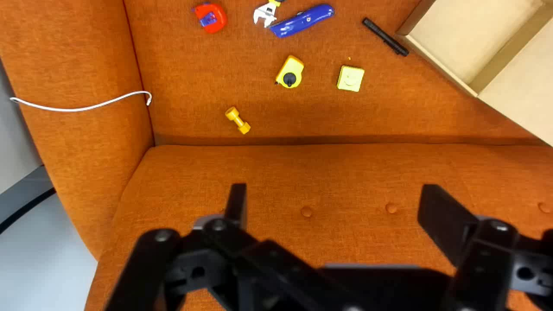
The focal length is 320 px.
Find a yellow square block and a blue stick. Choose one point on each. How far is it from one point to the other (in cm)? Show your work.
Yellow square block: at (350, 78), depth ≈ 72.9 cm
Blue stick: at (302, 20), depth ≈ 67.0 cm
Gap across the image ≈ 15.8 cm
Depth gap = 72.9 - 67.0 = 5.9 cm
Straight-line distance = √(gap across the image² + depth gap²) = √(15.8² + 5.9²) = 16.9 cm
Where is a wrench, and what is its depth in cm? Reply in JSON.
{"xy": [265, 13], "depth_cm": 67.4}
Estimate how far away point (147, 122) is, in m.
0.776
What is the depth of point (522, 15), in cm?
70.1
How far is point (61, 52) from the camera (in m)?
0.588
